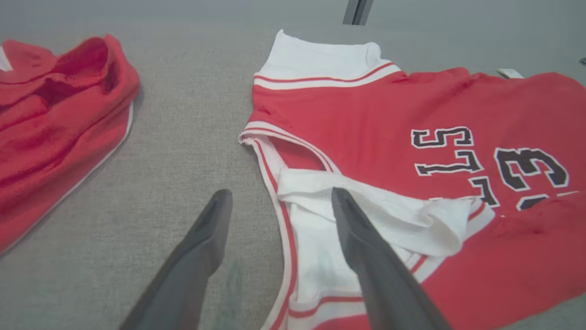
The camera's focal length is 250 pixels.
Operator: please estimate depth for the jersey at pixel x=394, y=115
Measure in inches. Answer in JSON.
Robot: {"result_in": 9.2}
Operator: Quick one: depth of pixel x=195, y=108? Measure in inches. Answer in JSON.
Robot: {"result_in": 8.6}
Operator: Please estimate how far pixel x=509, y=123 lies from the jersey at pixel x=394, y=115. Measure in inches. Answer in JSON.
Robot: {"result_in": 4.8}
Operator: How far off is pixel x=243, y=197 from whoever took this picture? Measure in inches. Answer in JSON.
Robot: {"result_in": 6.7}
